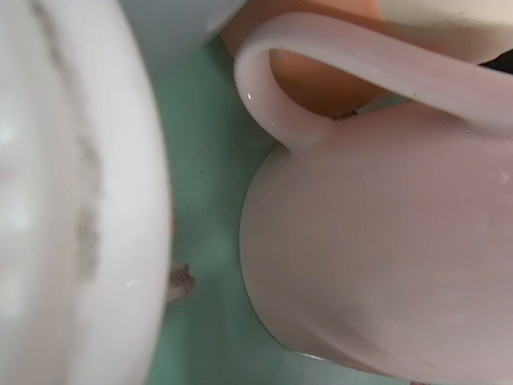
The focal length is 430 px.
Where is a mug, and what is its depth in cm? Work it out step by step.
Position in the image: (462, 226)
Endpoints: (407, 378), (490, 70)
Size in the image = sqrt((490 - 407)**2 + (378 - 70)**2) = 319 px
Real size ~ 7.8 cm
Distance = focal length * real size / size in the image = 430 * 7.8 / 319 = 10.5 cm
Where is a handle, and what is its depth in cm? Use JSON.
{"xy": [493, 100], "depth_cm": 9.5}
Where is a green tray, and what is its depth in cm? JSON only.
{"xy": [221, 364], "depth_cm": 14.1}
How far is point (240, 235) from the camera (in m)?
0.146
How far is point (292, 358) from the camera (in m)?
0.159
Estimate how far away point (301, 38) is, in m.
0.109
